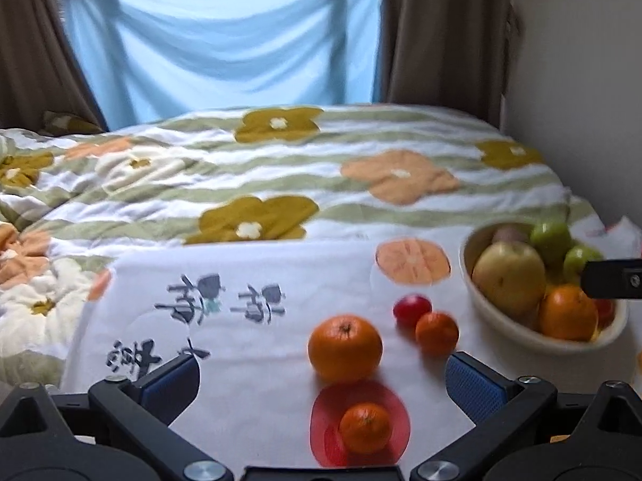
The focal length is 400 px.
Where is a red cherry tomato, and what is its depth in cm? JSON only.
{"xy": [409, 308], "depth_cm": 35.3}
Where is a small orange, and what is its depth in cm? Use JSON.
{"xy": [365, 425], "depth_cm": 25.6}
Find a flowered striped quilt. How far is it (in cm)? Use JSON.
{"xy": [23, 219], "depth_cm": 83.2}
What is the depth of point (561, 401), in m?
0.087
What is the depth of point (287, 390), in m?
0.310
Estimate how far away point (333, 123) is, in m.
1.197
